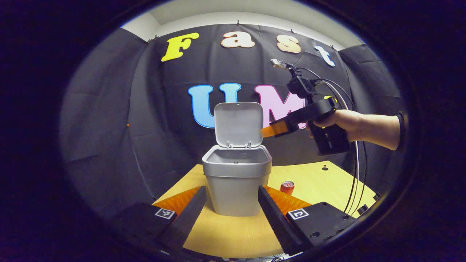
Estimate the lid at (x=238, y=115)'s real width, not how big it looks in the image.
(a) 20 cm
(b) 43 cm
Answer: a
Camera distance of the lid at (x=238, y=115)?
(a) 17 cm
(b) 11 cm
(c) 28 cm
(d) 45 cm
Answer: d
